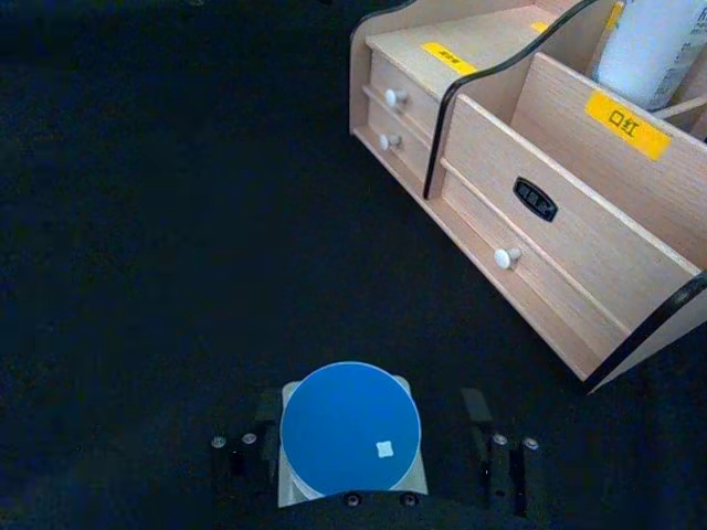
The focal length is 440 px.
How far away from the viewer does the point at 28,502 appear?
0.635 feet

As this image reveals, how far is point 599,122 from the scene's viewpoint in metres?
0.245

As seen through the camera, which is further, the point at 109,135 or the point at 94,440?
the point at 109,135

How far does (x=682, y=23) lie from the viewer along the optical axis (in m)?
0.210

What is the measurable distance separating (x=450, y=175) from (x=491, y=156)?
0.160 ft

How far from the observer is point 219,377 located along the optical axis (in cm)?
23.5

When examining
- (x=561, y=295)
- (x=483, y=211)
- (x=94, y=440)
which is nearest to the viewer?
(x=94, y=440)

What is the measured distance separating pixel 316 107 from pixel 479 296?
0.247m

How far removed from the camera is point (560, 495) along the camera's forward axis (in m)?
0.202

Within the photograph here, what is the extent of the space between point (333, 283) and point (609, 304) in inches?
6.04

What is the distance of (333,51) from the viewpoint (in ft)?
1.622

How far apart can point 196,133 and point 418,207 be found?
20.5cm

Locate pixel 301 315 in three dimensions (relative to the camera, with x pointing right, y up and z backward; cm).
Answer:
(-3.0, -3.0, -26.2)

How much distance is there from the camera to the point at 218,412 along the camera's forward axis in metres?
0.222

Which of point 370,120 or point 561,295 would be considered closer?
point 561,295

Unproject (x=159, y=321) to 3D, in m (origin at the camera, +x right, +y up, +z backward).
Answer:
(-0.113, -0.033, -0.255)

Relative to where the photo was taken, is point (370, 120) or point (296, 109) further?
point (296, 109)

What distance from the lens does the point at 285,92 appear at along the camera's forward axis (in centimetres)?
42.9

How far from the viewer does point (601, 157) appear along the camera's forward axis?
251 millimetres

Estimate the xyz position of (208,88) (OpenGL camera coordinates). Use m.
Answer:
(-0.141, 0.174, -0.427)

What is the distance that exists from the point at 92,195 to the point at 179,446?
8.23 inches

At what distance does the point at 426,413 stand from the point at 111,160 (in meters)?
0.309

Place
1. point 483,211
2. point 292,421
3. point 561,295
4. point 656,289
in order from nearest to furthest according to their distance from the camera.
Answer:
point 292,421
point 656,289
point 561,295
point 483,211
